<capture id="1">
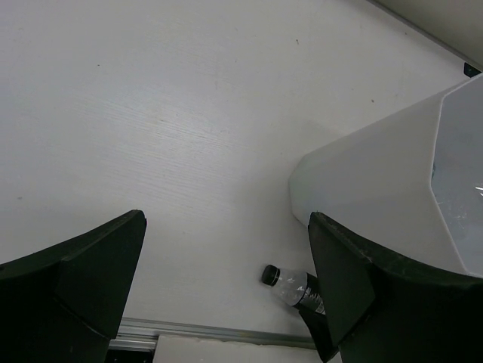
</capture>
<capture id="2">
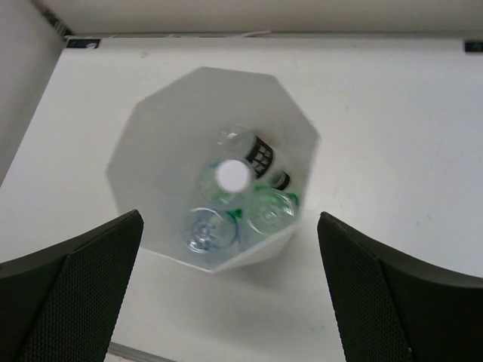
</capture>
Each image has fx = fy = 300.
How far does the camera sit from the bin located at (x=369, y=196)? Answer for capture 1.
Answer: ~325 mm
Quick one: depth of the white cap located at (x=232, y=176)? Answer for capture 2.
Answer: ~294 mm
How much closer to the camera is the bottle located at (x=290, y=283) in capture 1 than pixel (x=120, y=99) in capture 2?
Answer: 201 mm
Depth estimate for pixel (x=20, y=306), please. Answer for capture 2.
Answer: ~69 mm
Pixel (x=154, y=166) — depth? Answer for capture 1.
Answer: ~449 mm
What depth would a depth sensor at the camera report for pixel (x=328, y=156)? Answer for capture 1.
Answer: ~427 mm
